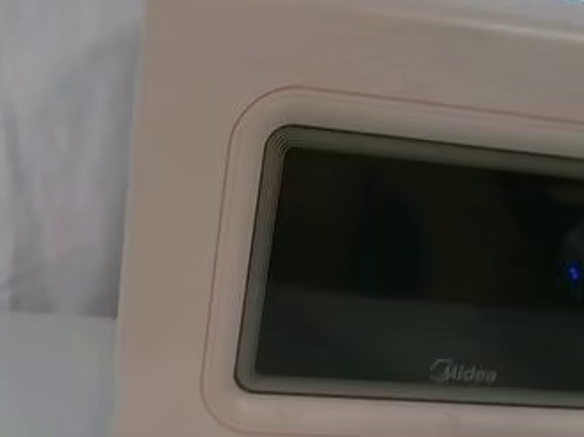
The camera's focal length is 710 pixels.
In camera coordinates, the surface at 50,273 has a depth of 613 millimetres.
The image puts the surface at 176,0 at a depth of 265 millimetres.
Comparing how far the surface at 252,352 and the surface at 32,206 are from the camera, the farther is the surface at 32,206.
